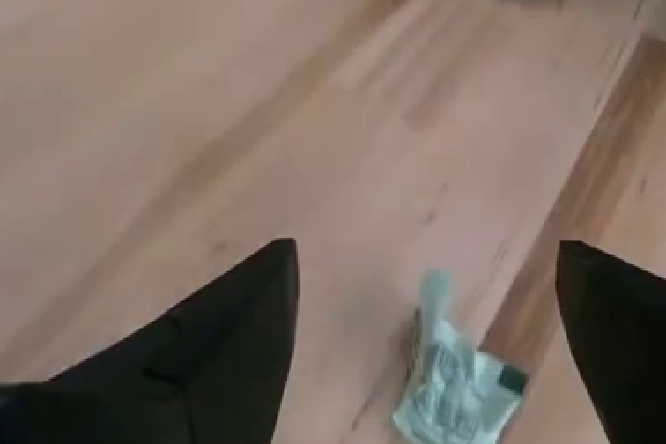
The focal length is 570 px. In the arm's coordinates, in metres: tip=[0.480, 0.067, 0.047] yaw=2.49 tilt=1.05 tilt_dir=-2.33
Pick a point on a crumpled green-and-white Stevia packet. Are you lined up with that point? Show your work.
Crumpled green-and-white Stevia packet: pixel (453, 383)
Where the gripper would land if lowered vertically: (387, 356)
Gap right in the image ~ 0.015 m
Gap up in the image ~ -0.008 m
Image right, in the arm's axes = (cos(yaw), sin(yaw)) = (cos(2.49), sin(2.49)) = (-0.795, 0.606)
Image up, in the arm's axes = (-sin(yaw), cos(yaw)) = (-0.606, -0.795)
Move = gap right * image right + gap up * image up = 0.015 * (-0.795, 0.606) + (-0.008) * (-0.606, -0.795) = (-0.007, 0.015) m
Goal = tip + move = (0.480, 0.067) + (-0.007, 0.015) = (0.473, 0.082) m
Distance to move = sqrt((-0.007)**2 + 0.015**2) = 0.017 m
Lined up (within 0.02 m)? 0.017 < 0.02, so yes
